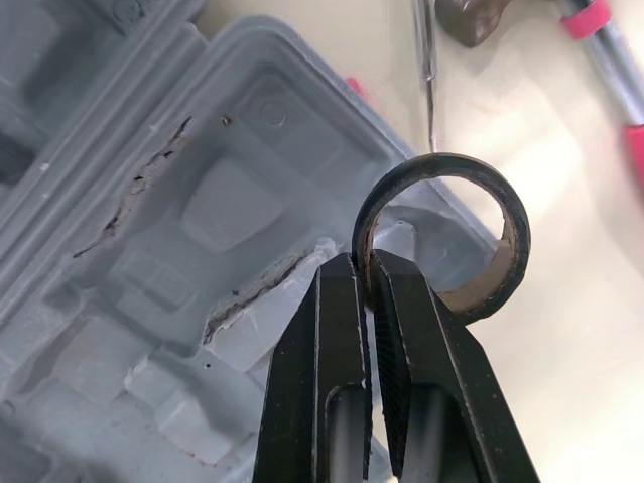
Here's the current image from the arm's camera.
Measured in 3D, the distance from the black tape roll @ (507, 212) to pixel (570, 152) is 8.2cm.
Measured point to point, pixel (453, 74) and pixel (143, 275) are 12.5cm apart.
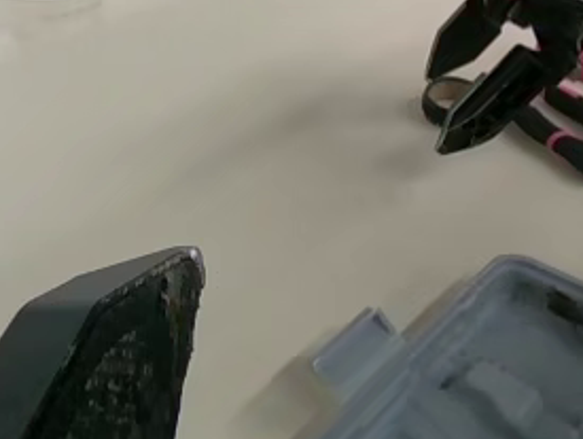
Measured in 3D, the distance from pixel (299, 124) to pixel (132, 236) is 13.5cm.
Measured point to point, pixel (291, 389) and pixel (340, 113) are 22.7cm apart.
